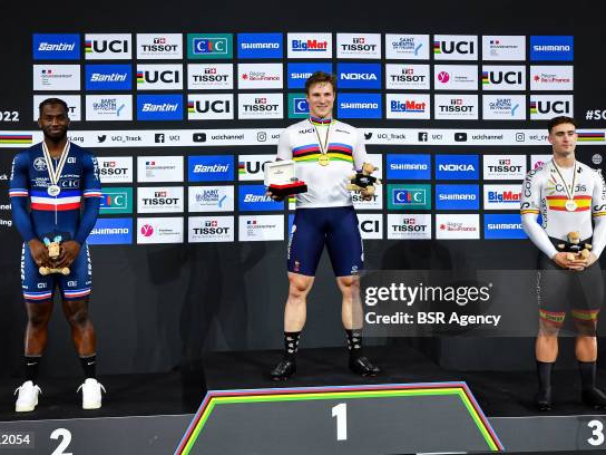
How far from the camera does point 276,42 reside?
478 centimetres

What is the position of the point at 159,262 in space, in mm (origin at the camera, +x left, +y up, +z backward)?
(1036, -254, -4759)

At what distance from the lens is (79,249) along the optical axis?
3508 millimetres

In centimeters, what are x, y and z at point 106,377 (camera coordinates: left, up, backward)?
(134, -102, -446)

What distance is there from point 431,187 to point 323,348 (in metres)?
1.43

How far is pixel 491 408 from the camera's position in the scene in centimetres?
375

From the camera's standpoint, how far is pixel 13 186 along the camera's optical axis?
3497mm

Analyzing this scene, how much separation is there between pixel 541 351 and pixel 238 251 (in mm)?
2173

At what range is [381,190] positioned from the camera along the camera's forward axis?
192 inches

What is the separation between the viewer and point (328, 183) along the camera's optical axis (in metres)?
3.66

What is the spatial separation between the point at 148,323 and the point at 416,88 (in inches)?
103

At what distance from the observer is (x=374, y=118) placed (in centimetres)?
485

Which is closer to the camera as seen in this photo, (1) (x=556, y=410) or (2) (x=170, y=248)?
(1) (x=556, y=410)

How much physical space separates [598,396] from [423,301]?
1.16 meters

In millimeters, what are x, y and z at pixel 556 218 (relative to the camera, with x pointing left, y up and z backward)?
(-1409, 53, -3697)

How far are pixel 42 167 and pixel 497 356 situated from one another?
350 cm

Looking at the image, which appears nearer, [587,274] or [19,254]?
[587,274]

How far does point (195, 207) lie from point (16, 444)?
2026 mm

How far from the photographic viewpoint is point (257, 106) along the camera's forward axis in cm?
477

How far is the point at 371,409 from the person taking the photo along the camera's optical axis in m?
3.43

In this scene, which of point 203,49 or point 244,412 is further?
point 203,49
